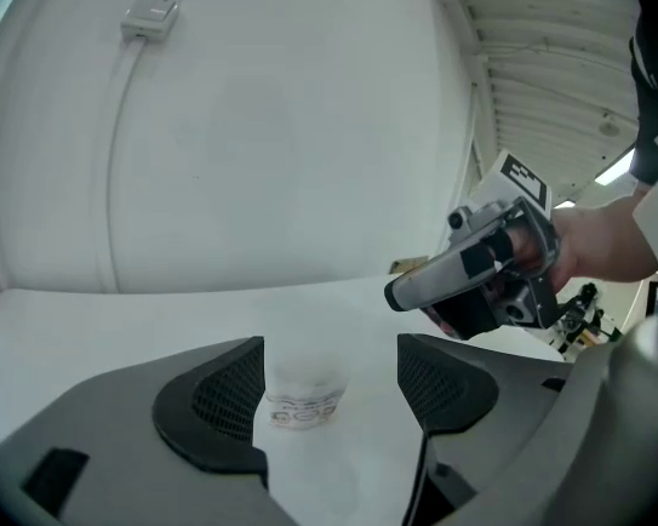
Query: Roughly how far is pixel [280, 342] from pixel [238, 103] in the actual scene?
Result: 44.8 centimeters
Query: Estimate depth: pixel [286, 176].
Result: 40.0 centimeters
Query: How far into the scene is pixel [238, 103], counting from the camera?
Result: 26.3 centimeters
